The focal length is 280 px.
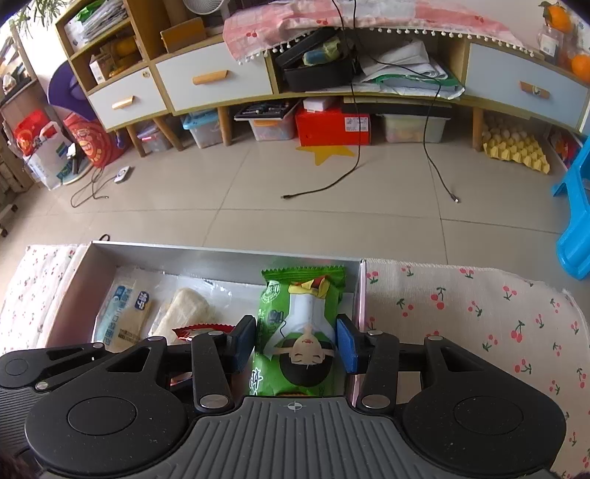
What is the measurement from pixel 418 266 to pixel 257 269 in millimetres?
126

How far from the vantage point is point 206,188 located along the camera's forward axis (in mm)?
832

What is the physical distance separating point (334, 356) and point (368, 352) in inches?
1.75

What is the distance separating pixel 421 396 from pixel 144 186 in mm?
1081

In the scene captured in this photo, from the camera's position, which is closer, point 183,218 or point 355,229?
point 355,229

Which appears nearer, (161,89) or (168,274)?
(168,274)

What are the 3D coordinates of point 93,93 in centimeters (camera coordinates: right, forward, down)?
(-78.0, 74.6, -58.1)

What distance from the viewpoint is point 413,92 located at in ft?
1.97

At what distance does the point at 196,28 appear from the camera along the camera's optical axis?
1.993 feet

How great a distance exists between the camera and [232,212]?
29.27 inches

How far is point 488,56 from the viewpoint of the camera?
464 millimetres

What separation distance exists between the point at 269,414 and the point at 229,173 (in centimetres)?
86.6

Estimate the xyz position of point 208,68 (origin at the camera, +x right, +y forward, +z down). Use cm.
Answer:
(-25.3, 67.6, -51.1)

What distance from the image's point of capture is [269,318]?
14.1 centimetres

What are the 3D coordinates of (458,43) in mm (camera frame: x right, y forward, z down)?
(428, 496, -531)

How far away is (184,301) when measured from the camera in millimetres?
191

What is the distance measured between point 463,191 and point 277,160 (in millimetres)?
563

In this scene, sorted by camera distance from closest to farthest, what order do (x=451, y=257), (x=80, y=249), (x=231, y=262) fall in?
1. (x=231, y=262)
2. (x=80, y=249)
3. (x=451, y=257)

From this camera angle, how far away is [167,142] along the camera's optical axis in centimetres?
100.6

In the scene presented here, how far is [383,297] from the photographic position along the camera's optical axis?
194 mm

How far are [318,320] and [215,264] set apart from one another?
9.7cm

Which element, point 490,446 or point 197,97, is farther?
point 197,97

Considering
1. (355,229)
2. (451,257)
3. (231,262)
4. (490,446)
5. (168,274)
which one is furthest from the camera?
(355,229)
